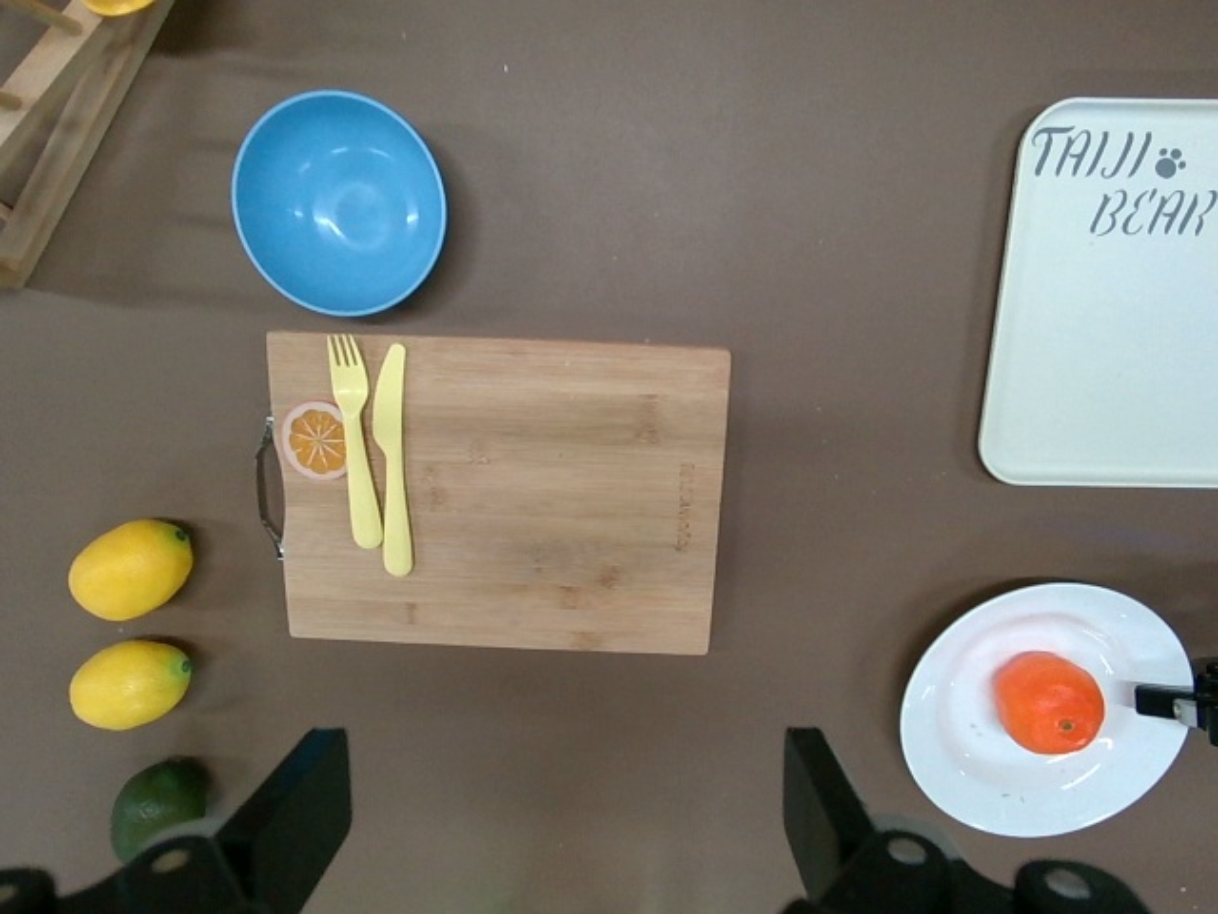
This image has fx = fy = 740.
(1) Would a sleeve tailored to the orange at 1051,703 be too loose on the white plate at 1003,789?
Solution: no
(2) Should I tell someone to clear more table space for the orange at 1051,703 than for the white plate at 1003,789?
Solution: no
